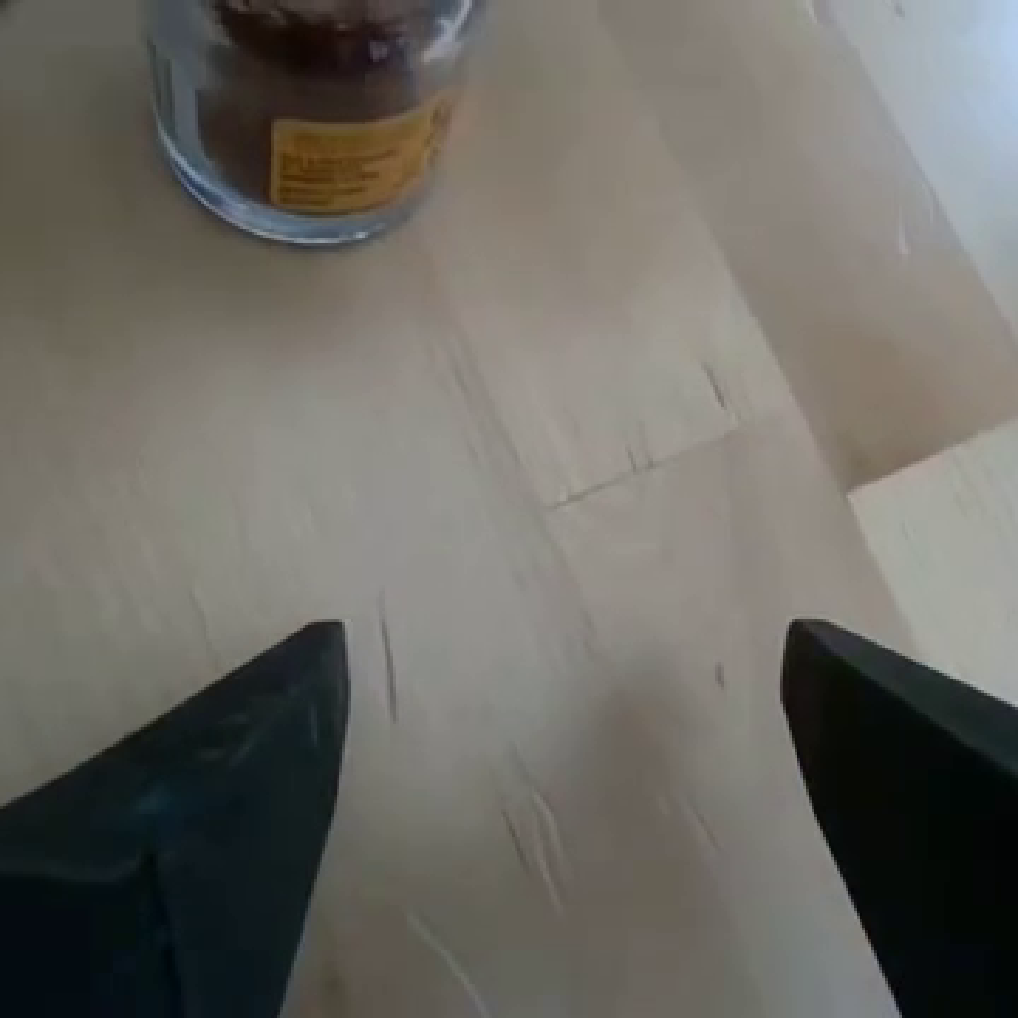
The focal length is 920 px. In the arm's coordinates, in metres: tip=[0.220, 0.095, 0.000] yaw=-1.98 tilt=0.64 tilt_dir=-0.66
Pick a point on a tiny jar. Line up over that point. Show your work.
Tiny jar: at (306, 86)
Going straight down, the gripper lands at: (550, 675)
Error right in the picture ≈ -0.035 m
Error up in the picture ≈ 0.063 m
Picture right, in the arm's axes = (cos(yaw), sin(yaw)) = (cos(-1.98), sin(-1.98)) = (-0.398, -0.917)
Picture up, in the arm's axes = (-sin(yaw), cos(yaw)) = (0.917, -0.398)
Move = error right × picture right + error up × picture up = -0.035 × (-0.398, -0.917) + 0.063 × (0.917, -0.398) = (0.072, 0.007) m
Target = tip + move = (0.220, 0.095) + (0.072, 0.007) = (0.292, 0.102) m
Length of the move = √(0.072² + 0.007²) = 0.072 m
Lined up before moving (within 0.02 m)? 0.072 ≥ 0.02, so no
